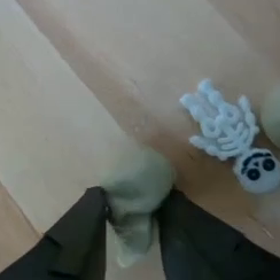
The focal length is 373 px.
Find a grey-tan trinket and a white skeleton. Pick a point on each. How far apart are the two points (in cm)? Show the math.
Grey-tan trinket: pixel (133, 194), depth ≈ 10.2 cm
White skeleton: pixel (229, 135), depth ≈ 10.2 cm
Gap across the image ≈ 3.1 cm
Depth gap = 10.2 − 10.2 = 0.0 cm
Distance = √(gap across the image² + depth gap²) = √(3.1² + 0.0²) = 3.1 cm
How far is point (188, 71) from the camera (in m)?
0.12
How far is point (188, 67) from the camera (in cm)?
11.5
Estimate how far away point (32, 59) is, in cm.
12.5
